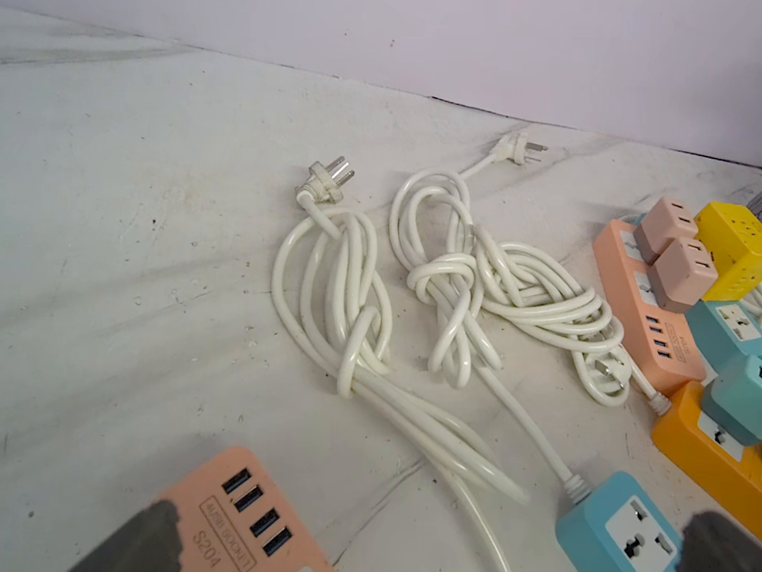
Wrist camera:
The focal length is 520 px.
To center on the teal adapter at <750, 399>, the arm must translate right.
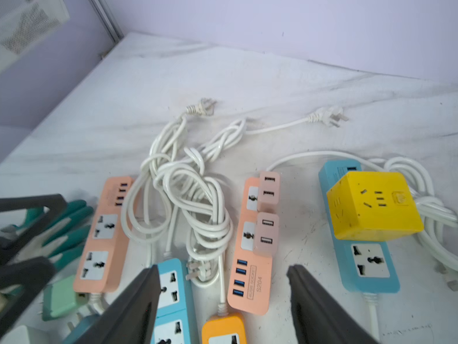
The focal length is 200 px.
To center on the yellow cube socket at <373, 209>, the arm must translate right.
